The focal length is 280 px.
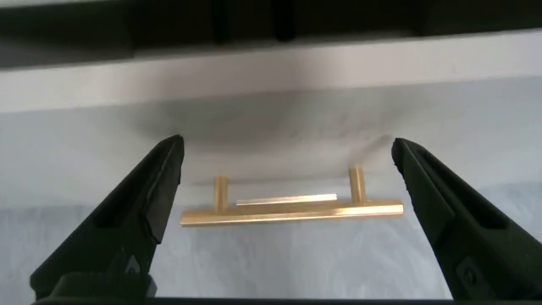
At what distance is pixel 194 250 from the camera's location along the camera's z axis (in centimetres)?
42.2
